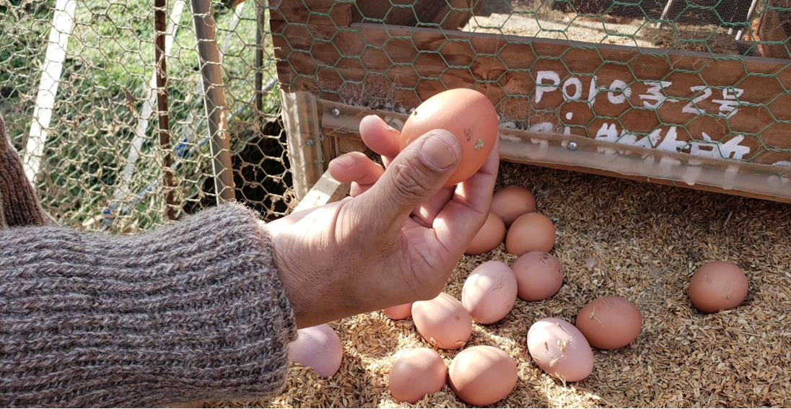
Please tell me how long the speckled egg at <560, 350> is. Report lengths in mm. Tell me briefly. The length of the speckled egg at <560, 350> is about 55mm.
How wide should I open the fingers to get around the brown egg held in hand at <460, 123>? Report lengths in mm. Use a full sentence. The span of the brown egg held in hand at <460, 123> from edge to edge is 49mm.
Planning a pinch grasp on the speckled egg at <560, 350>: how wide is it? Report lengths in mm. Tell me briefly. In reality, the speckled egg at <560, 350> is 39mm wide.
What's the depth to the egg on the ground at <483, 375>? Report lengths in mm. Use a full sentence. The camera is separated from the egg on the ground at <483, 375> by 559mm.
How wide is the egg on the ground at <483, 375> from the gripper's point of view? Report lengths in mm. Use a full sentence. The egg on the ground at <483, 375> is approximately 42mm in width.
